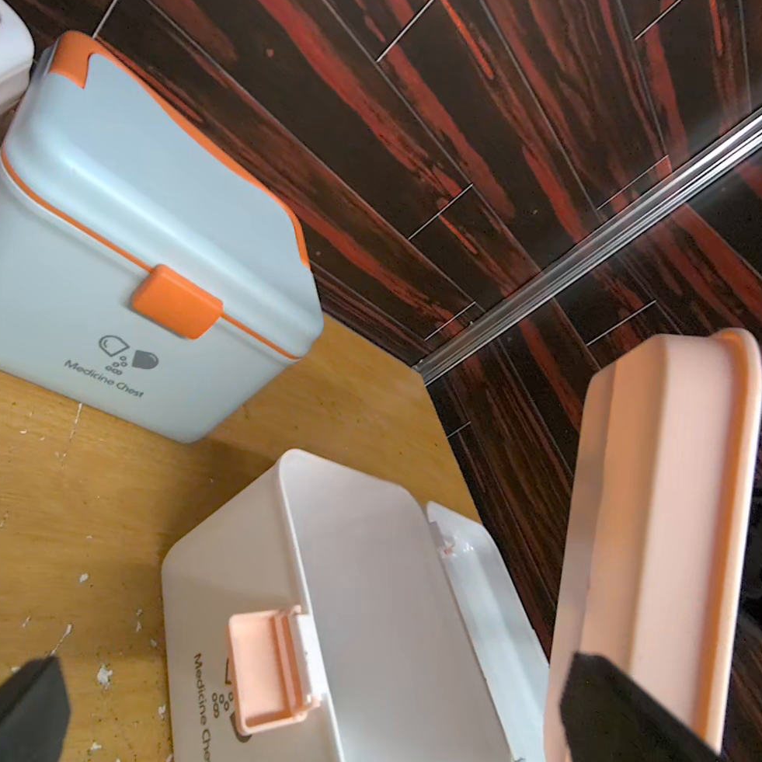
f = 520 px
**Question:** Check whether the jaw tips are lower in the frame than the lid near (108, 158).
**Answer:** yes

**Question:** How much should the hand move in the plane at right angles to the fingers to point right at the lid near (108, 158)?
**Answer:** 0.103 meters left, 0.066 meters up

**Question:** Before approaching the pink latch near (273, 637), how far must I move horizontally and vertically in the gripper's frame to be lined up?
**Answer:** 0.015 meters left, 0.121 meters down

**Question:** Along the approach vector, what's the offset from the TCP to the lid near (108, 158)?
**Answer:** 0.233 meters

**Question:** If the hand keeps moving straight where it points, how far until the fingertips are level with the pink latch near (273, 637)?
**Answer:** 0.109 meters

